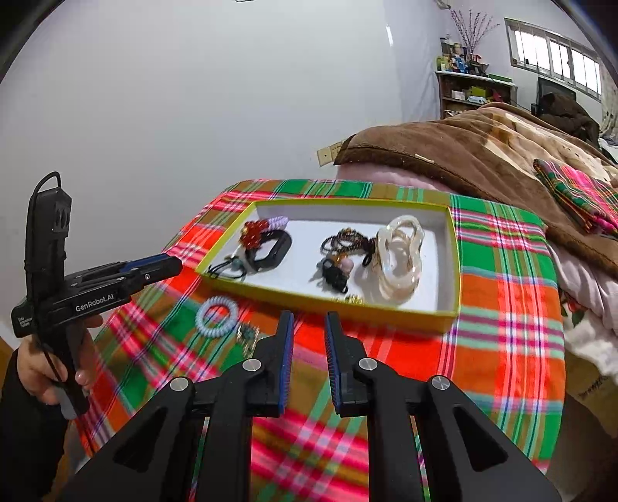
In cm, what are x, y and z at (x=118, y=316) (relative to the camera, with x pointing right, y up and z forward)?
(-30.5, -9.2, 28.6)

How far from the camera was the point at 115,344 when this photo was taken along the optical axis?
0.801 ft

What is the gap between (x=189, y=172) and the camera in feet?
2.673

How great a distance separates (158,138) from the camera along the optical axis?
0.670 metres

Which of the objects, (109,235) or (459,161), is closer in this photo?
(459,161)

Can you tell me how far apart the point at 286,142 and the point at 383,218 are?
90.1 cm

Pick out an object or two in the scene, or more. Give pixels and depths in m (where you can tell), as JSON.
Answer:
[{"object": "red bead bracelet", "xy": [253, 231]}, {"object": "teal bead", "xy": [228, 268], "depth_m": 0.297}, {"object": "yellow-rimmed white box", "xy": [452, 247], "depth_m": 0.213}, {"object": "black band", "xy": [275, 250]}, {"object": "pale blue spiral hair tie", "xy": [216, 316]}]

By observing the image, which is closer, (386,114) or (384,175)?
(384,175)

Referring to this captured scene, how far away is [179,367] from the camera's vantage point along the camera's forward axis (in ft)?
0.684

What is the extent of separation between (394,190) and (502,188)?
0.268 metres

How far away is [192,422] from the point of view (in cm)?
5.7

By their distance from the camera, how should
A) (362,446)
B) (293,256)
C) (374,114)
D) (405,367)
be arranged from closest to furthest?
(362,446), (405,367), (293,256), (374,114)

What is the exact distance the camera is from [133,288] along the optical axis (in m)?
0.148

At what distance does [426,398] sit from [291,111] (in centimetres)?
115.6

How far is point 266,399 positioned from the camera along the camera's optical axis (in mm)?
67

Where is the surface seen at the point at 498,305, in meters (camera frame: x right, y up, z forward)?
(0.186, -0.045, 0.172)

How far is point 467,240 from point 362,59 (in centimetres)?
136.2

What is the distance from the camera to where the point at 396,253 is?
0.209 m
